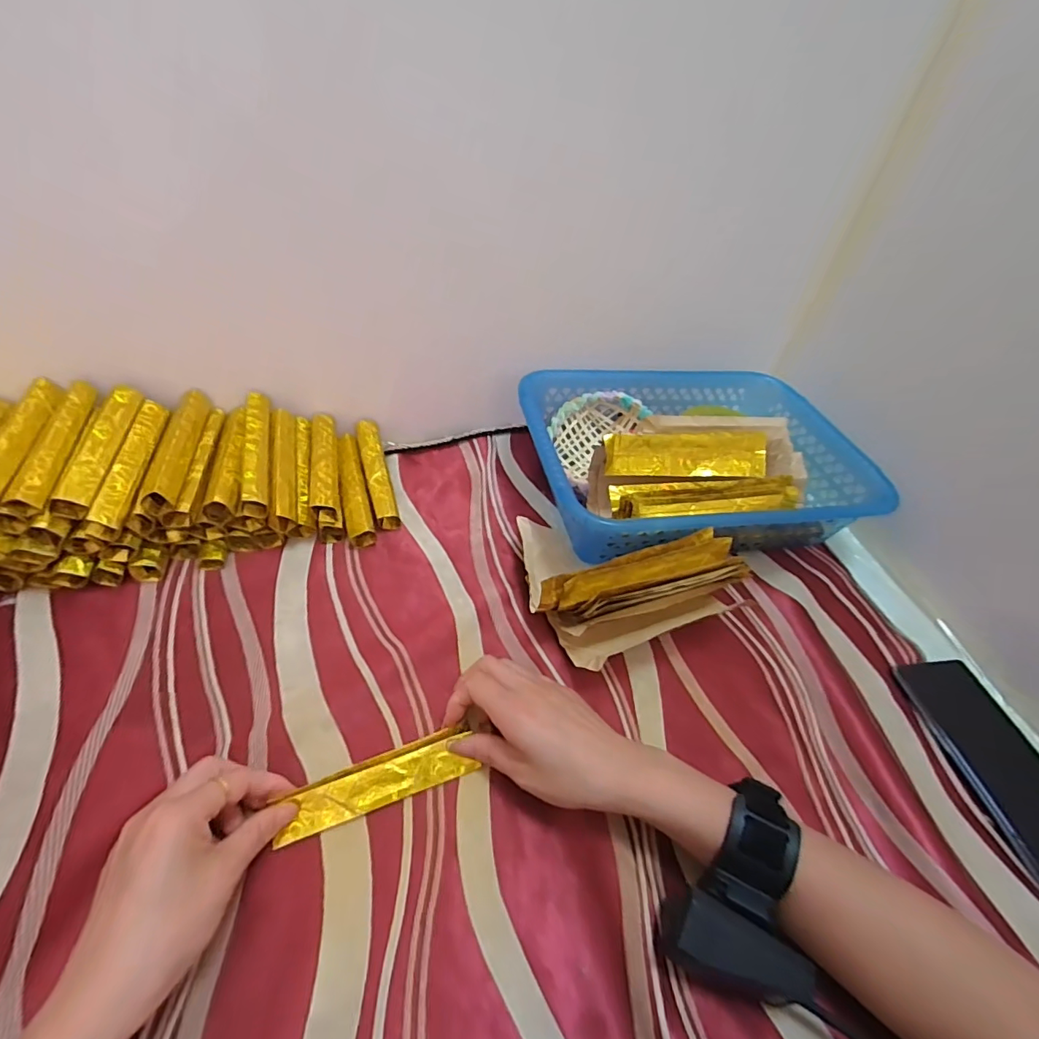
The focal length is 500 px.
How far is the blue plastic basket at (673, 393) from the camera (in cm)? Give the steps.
Opposite edges: (554, 503), (889, 481)
True size ≈ 34.2 cm
Size in pixels = sqrt((889 - 554)^2 + (503 - 481)^2) = 336 px
Distance = focal length * true size / size in pixels = 500 * 34.2 / 336 = 50.9 cm
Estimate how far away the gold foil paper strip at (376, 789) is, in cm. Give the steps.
Opposite edges: (272, 846), (479, 763)
True size ≈ 14.4 cm
Size in pixels = sqrt((479 - 272)^2 + (846 - 763)^2) = 223 px
Distance = focal length * true size / size in pixels = 500 * 14.4 / 223 = 32.3 cm
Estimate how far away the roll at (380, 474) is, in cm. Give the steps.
Opposite edges: (363, 419), (390, 530)
True size ≈ 11.3 cm
Size in pixels = sqrt((390 - 363)^2 + (530 - 419)^2) = 114 px
Distance = focal length * true size / size in pixels = 500 * 11.3 / 114 = 49.6 cm
